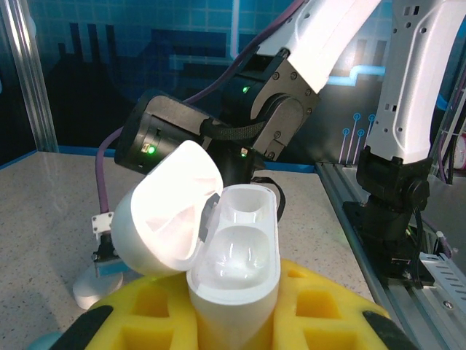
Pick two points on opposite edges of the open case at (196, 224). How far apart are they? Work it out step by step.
True span ≈ 4.2 cm
Opposite edges: (145, 176), (276, 300)
Span in pixels = sqrt((276 - 145)^2 + (300 - 176)^2) = 180 px
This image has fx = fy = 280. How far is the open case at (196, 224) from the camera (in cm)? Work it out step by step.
Depth = focal length * true span / span in pixels = 280 * 4.2 / 180 = 6.5 cm
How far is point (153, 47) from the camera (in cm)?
65.9
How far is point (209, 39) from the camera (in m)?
0.642
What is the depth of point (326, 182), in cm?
62.7
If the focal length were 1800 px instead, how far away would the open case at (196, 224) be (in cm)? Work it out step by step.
Depth = focal length * true span / span in pixels = 1800 * 4.2 / 180 = 42.0 cm
